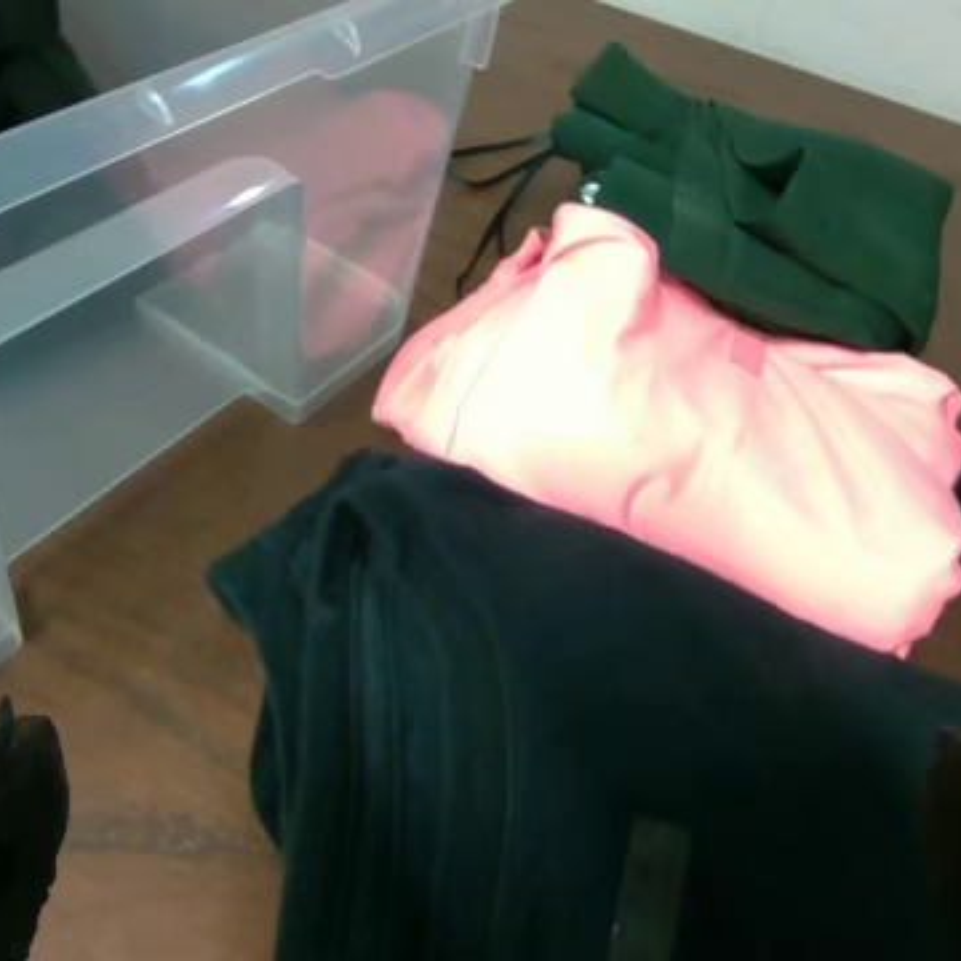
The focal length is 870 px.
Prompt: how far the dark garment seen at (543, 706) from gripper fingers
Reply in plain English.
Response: Straight-line range from the fingertips to the dark garment seen at (543, 706): 0.086 metres.

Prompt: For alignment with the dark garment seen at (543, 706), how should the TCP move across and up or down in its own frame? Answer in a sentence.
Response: The alignment correction needed for the dark garment seen at (543, 706) in the tool frame is 0.010 metres to the right and 0.046 metres down.

